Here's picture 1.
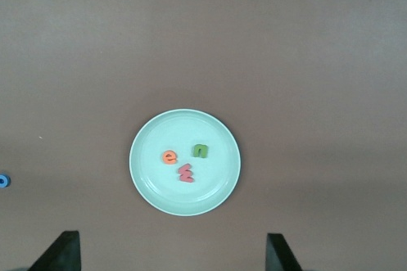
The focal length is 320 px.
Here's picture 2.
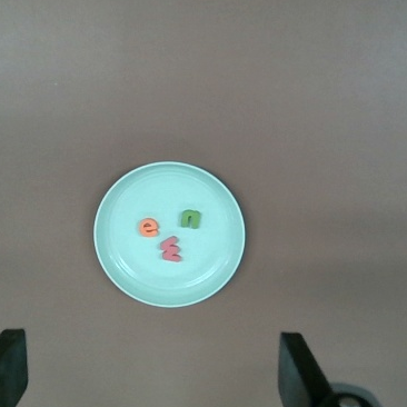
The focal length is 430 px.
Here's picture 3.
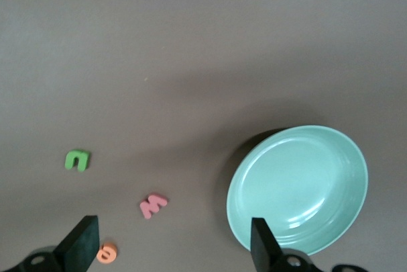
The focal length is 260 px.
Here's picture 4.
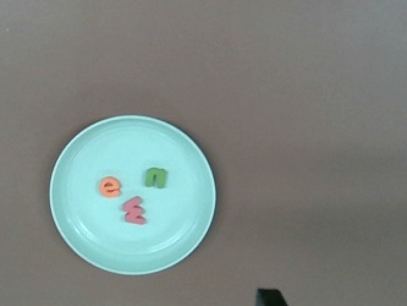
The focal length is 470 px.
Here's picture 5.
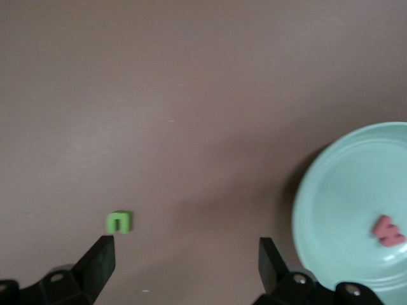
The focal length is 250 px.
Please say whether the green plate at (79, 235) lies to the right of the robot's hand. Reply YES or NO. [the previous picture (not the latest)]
NO

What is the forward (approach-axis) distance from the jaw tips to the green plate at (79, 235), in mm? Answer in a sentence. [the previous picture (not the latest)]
For the fingertips to be even with the green plate at (79, 235), the arm must advance 412 millimeters.

